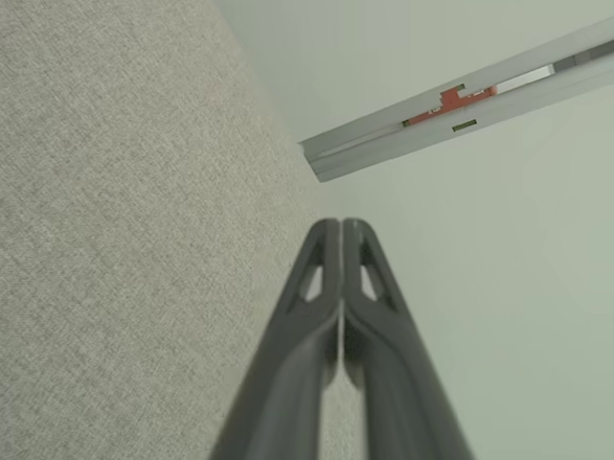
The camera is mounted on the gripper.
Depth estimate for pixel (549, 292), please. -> 863 mm.
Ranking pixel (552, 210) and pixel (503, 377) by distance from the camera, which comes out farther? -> Pixel (503, 377).
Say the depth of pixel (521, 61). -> 666 mm.
